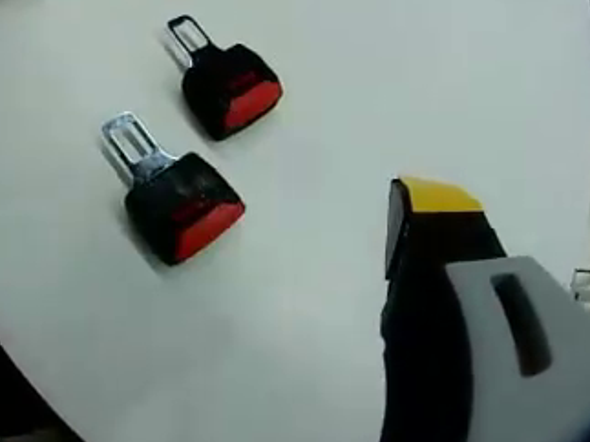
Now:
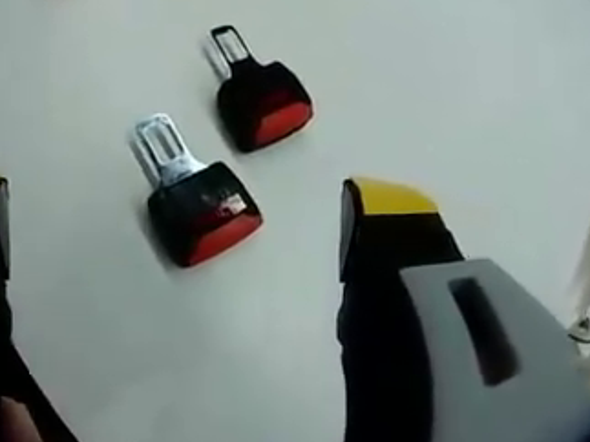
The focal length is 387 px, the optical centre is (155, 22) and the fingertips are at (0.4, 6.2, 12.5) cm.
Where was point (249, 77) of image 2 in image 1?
[211, 64]
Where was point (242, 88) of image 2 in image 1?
[205, 76]
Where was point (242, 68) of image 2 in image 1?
[203, 56]
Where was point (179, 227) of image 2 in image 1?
[161, 223]
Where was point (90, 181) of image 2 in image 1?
[62, 185]
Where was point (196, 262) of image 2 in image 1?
[183, 257]
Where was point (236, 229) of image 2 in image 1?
[219, 219]
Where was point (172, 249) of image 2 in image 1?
[157, 246]
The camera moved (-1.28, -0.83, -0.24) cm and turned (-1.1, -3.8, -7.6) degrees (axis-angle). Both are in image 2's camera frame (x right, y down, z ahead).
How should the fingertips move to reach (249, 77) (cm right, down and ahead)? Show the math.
Same point in image 1: (211, 64)
Lens distortion: too large to triangulate
Depth: about 24.1 cm
Right of the camera: about 6.0 cm
Down from the camera: about 3.6 cm
Offset = (right, down, depth) - fingertips = (6.0, 3.6, 24.1) - (0.4, 6.2, 12.5) = (5.6, -2.6, 11.6) cm
Is that point where the fingertips would close? no
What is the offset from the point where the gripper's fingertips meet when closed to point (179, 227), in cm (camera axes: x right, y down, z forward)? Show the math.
Same point in image 1: (161, 223)
Lens distortion: too large to triangulate
Depth: about 17.8 cm
Right of the camera: about 1.3 cm
Down from the camera: about 10.5 cm
Offset = (right, down, depth) - fingertips = (1.3, 10.5, 17.8) - (0.4, 6.2, 12.5) = (0.9, 4.3, 5.3) cm
Is that point where the fingertips would close? no
